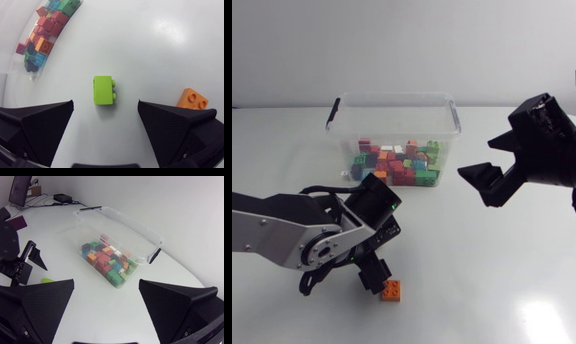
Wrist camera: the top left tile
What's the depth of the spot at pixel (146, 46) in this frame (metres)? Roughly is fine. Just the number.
0.13
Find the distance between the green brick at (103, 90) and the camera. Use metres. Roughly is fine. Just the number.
0.11
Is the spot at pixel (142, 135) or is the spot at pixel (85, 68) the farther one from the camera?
spot at pixel (85, 68)
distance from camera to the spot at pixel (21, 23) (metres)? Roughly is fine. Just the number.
0.34
